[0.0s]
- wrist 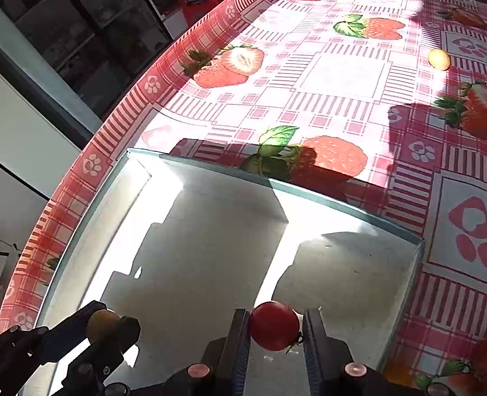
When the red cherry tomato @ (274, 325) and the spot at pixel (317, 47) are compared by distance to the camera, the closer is the red cherry tomato @ (274, 325).
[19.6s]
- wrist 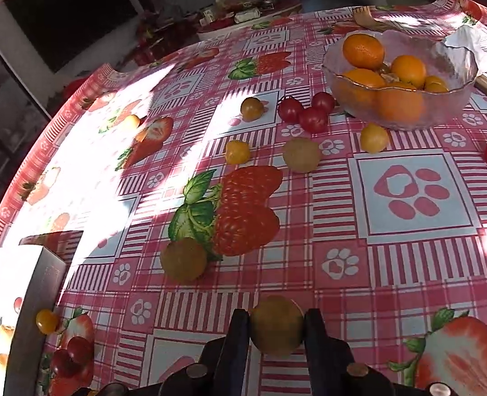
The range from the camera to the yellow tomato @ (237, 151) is 20.3 centimetres.
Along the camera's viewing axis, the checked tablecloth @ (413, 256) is 12.1 centimetres out.
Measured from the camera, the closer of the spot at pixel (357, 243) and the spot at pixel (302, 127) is the spot at pixel (357, 243).
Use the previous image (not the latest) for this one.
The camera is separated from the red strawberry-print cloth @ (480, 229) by 11.7 centimetres.
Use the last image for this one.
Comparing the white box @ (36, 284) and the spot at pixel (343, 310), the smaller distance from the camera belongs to the spot at pixel (343, 310).
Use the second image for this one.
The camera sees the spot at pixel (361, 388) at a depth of 5.5 centimetres.
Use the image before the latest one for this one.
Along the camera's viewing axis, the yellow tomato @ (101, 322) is 14.0 centimetres out.
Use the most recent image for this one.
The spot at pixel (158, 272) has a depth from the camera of 17.7 centimetres.
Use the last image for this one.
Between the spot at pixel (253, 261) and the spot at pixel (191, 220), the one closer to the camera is the spot at pixel (253, 261).
